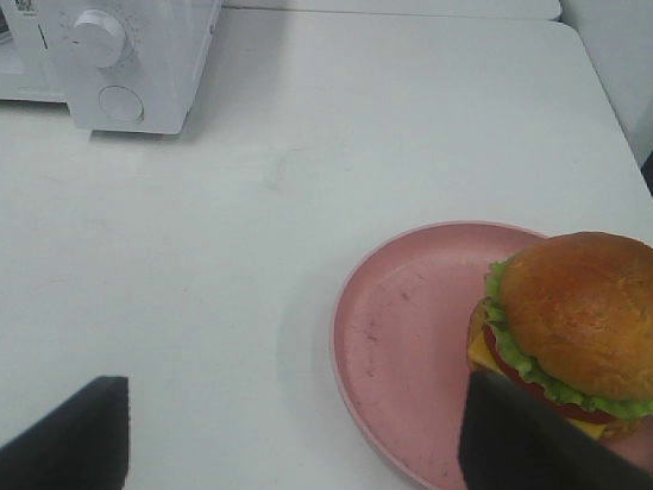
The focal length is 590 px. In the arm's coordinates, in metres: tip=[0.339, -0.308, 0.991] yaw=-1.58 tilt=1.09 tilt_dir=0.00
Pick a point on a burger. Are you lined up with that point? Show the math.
Burger: pixel (582, 328)
Spot straight below the gripper: below the picture
Offset right in the picture ≈ 0.150 m
Offset up in the picture ≈ 0.119 m
Picture right, in the arm's axes = (cos(yaw), sin(yaw)) = (cos(-1.58), sin(-1.58)) = (-0.009, -1.000)
Picture up, in the arm's axes = (-sin(yaw), cos(yaw)) = (1.000, -0.009)
Move = offset right × picture right + offset up × picture up = 0.150 × (-0.009, -1.000) + 0.119 × (1.000, -0.009) = (0.118, -0.151) m
Target = tip + move = (0.339, -0.308) + (0.118, -0.151) = (0.457, -0.459) m
Distance to move = √(0.118² + (-0.151)²) = 0.192 m
Lined up (within 0.02 m)? 0.192 ≥ 0.02, so no
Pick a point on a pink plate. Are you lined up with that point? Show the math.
Pink plate: pixel (405, 345)
Spot straight below the gripper: below the picture
Offset right in the picture ≈ 0.077 m
Offset up in the picture ≈ 0.164 m
Picture right, in the arm's axes = (cos(yaw), sin(yaw)) = (cos(-1.58), sin(-1.58)) = (-0.009, -1.000)
Picture up, in the arm's axes = (-sin(yaw), cos(yaw)) = (1.000, -0.009)
Move = offset right × picture right + offset up × picture up = 0.077 × (-0.009, -1.000) + 0.164 × (1.000, -0.009) = (0.163, -0.078) m
Target = tip + move = (0.339, -0.308) + (0.163, -0.078) = (0.502, -0.386) m
Distance to move = √(0.163² + (-0.078)²) = 0.181 m
Lined up (within 0.02 m)? 0.181 ≥ 0.02, so no
